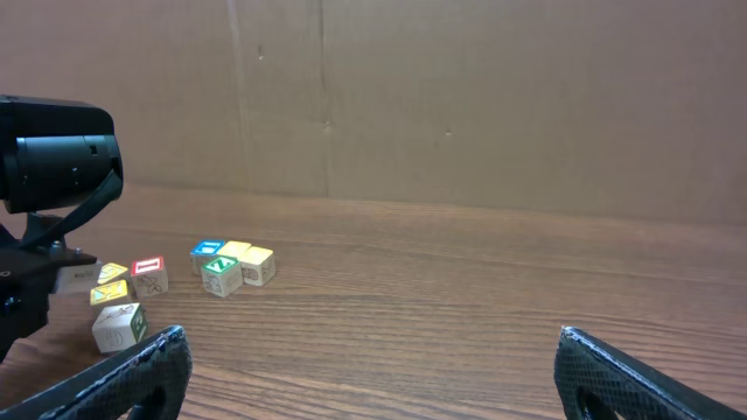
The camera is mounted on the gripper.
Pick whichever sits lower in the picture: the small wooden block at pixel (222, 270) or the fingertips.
the fingertips

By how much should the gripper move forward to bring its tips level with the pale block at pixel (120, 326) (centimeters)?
18.0 cm

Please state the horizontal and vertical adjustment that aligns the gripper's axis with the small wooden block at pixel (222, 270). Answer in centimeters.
left by 15.8 cm; down by 15.3 cm

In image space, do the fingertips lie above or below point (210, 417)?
above

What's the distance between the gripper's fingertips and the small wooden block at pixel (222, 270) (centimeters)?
34.2 cm

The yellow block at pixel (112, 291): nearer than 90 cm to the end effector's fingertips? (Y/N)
Y

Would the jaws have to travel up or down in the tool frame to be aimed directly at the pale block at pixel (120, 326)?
down

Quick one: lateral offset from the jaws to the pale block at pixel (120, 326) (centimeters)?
left by 21.7 cm

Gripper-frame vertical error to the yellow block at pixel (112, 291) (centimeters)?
down by 15.4 cm

